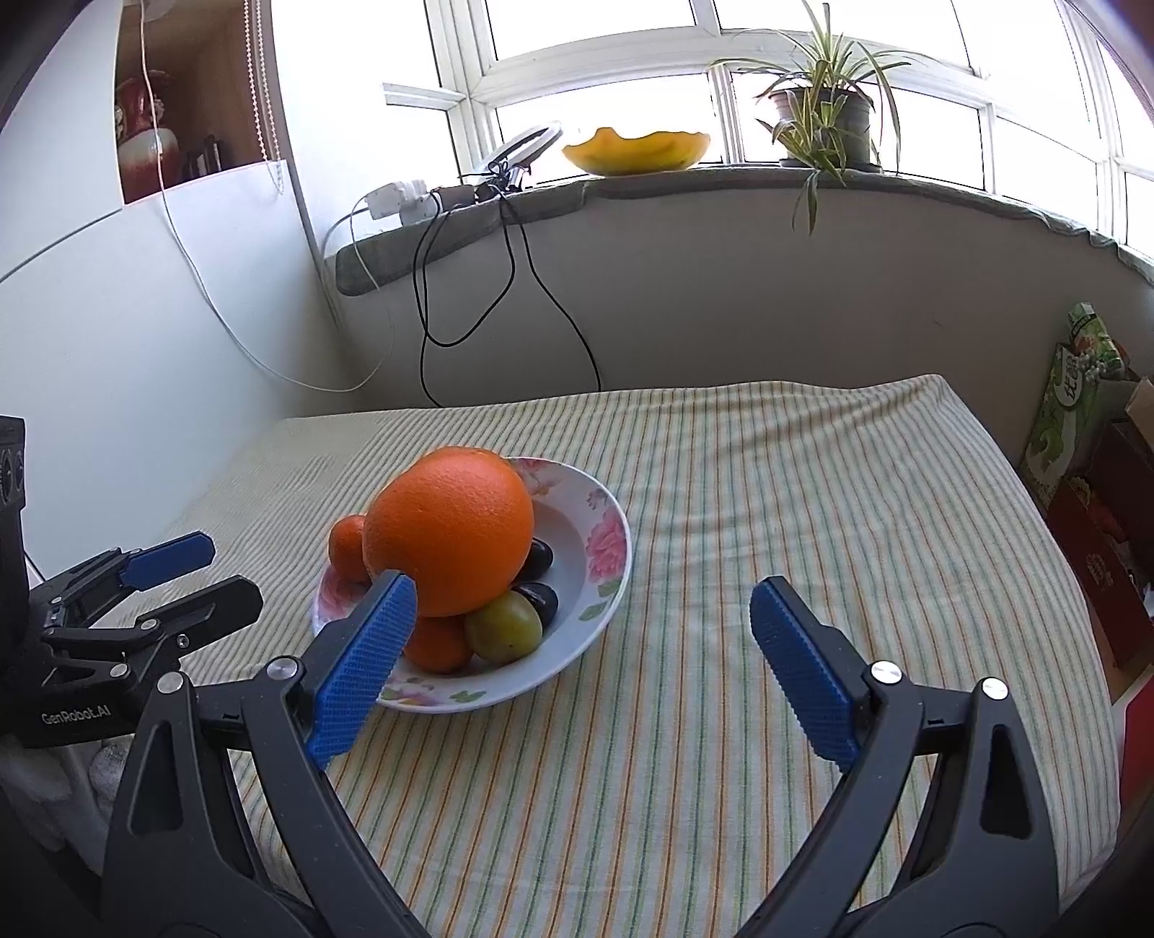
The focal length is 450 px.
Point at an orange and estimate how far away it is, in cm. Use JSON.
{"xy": [451, 522], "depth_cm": 16.3}
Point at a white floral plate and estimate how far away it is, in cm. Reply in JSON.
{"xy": [578, 516], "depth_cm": 24.6}
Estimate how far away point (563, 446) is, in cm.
34.7
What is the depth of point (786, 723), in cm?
14.3
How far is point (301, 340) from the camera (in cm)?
58.7
